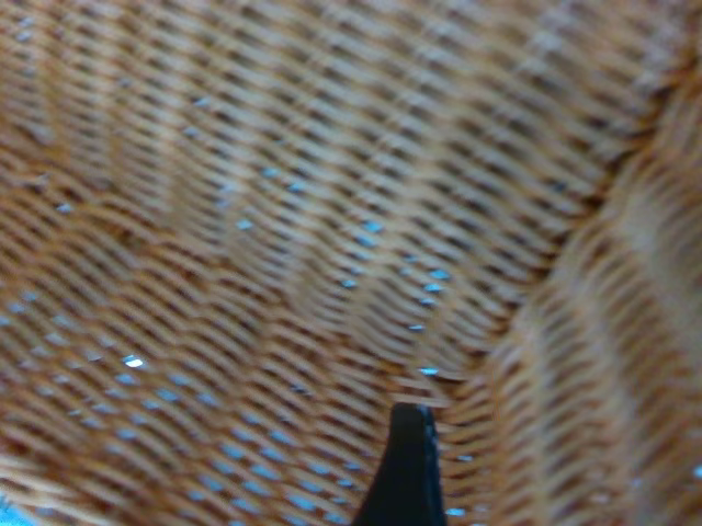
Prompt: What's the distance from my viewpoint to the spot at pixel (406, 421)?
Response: 11.5 centimeters

